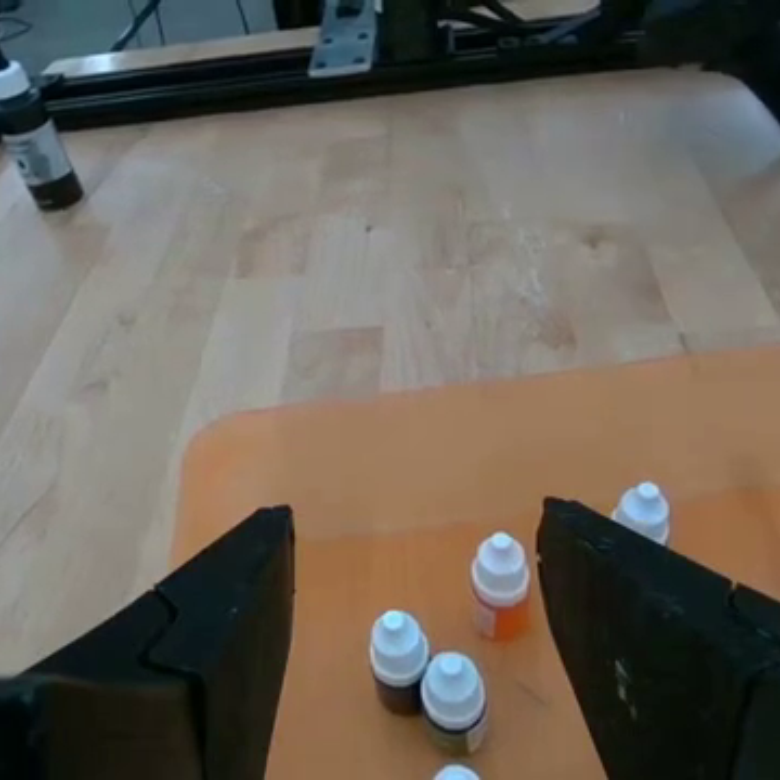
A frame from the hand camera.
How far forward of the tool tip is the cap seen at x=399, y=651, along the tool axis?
about 68 mm
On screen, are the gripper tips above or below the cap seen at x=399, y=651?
above
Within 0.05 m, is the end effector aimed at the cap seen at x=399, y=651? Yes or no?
no
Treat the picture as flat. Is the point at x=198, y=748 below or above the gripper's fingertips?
below
